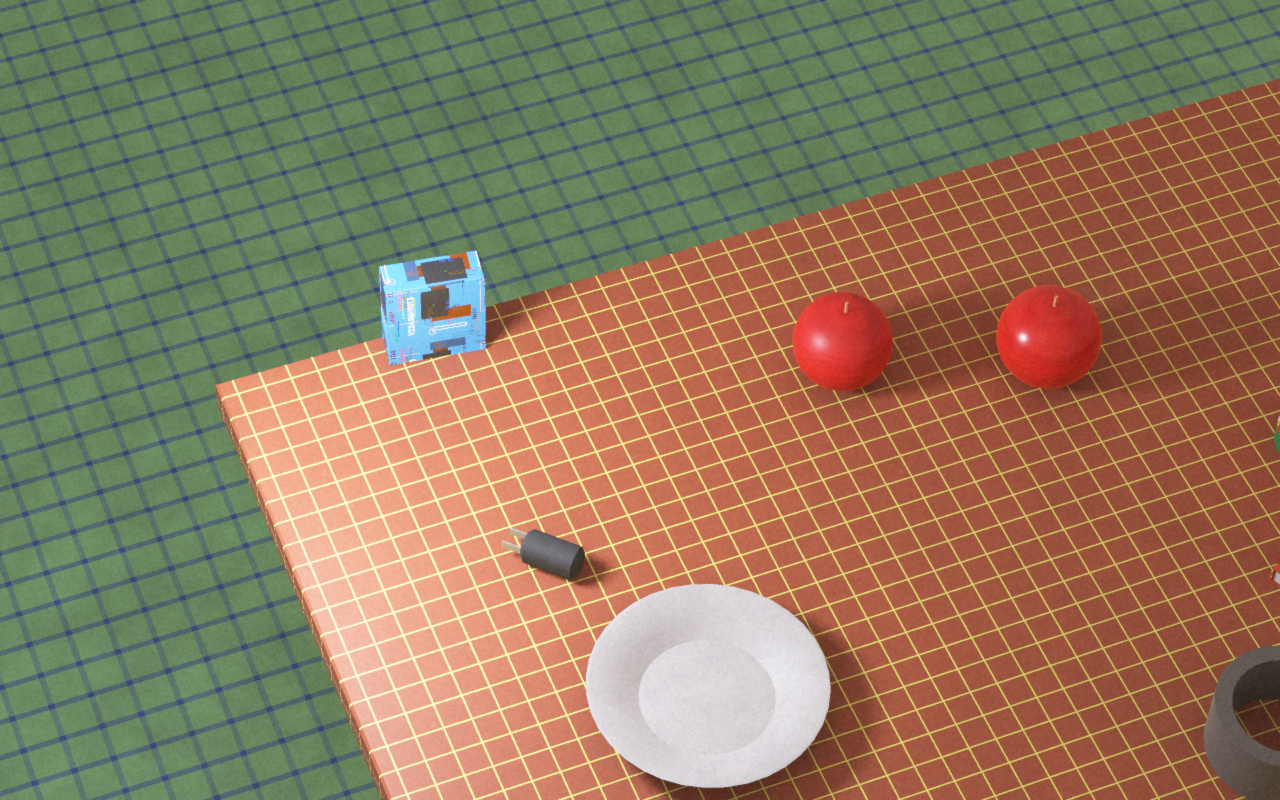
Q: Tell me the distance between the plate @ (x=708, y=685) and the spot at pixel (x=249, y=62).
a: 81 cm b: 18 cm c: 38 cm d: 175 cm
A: d
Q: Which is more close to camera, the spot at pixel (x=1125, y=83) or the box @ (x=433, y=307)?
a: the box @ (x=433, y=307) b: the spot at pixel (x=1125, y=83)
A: a
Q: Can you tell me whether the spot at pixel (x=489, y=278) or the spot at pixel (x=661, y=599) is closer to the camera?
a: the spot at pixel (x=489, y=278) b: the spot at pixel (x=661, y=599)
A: b
